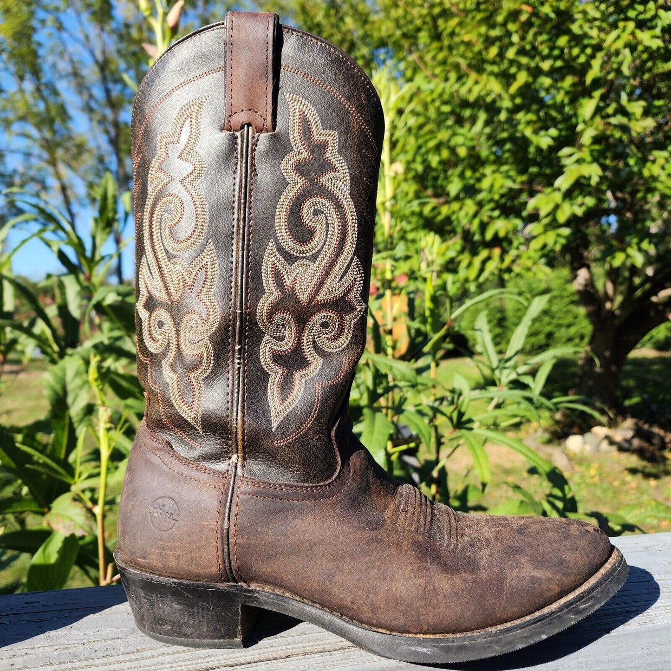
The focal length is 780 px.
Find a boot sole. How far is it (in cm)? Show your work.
Pixel: (244, 604)
Opposite edges: (131, 608), (602, 604)
Apparent size = √((602 − 131)² + (608 − 604)²) = 471 px
Physical size ≈ 28.5 cm
Depth = focal length × physical size ÷ apparent size = 780 × 28.5 ÷ 471 = 47.2 cm
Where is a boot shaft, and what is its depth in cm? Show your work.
Pixel: (253, 244)
Opposite edges: (250, 476), (256, 16)
Apparent size = √((256 − 250)² + (476 − 16)²) = 460 px
Physical size ≈ 27.7 cm
Depth = focal length × physical size ÷ apparent size = 780 × 27.7 ÷ 460 = 47.0 cm
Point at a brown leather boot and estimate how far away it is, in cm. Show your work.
Pixel: (289, 384)
Opposite edges: (180, 41), (387, 656)
Apparent size = √((387 − 180)² + (656 − 41)²) = 649 px
Physical size ≈ 39.3 cm
Depth = focal length × physical size ÷ apparent size = 780 × 39.3 ÷ 649 = 47.2 cm
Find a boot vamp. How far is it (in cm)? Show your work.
Pixel: (405, 554)
Opposite edges: (236, 533), (590, 576)
Apparent size = √((590 − 236)² + (576 − 533)²) = 357 px
Physical size ≈ 21.6 cm
Depth = focal length × physical size ÷ apparent size = 780 × 21.6 ÷ 357 = 47.2 cm
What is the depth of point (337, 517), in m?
0.475
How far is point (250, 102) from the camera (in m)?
0.450
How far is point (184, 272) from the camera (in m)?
0.468
